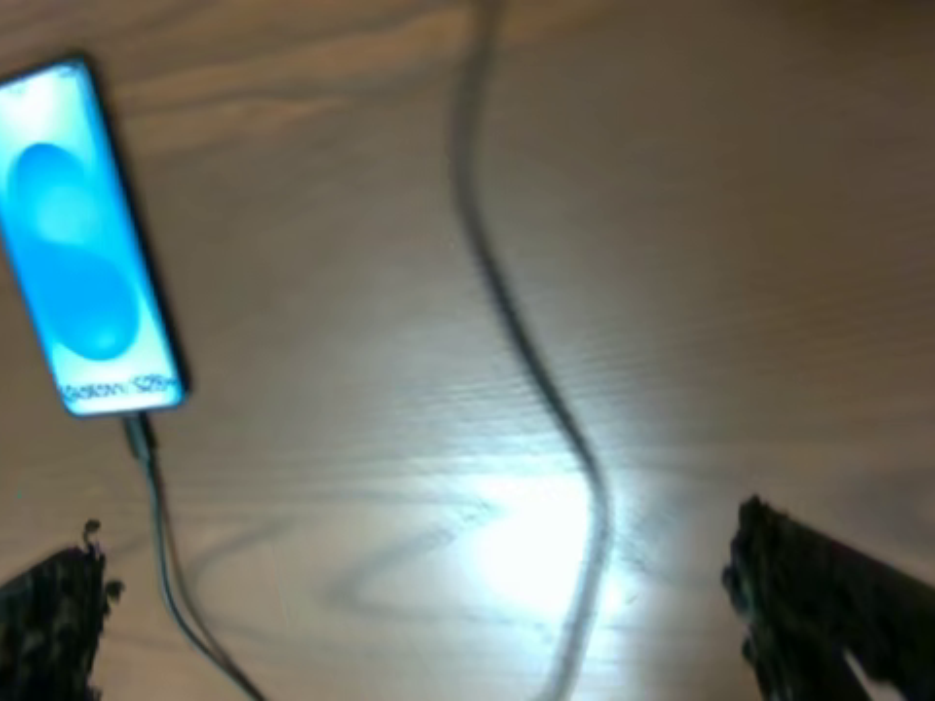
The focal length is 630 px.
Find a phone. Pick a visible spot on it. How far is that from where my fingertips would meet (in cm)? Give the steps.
Where the fingertips would meet: at (388, 579), depth ≈ 9.5 cm
Phone: at (30, 117), depth ≈ 27.5 cm
Ahead = object depth − fingertip depth = 27.5 − 9.5 = 18.0 cm
Right of the fingertips ≈ -15.8 cm
Down from the fingertips ≈ -13.6 cm
Straight-line distance = √(ahead² + right² + down²) = √(18.0² + (-15.8)² + (-13.6)²) = 27.5 cm
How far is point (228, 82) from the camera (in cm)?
25.7
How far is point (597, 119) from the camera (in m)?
0.224
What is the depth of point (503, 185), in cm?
24.0
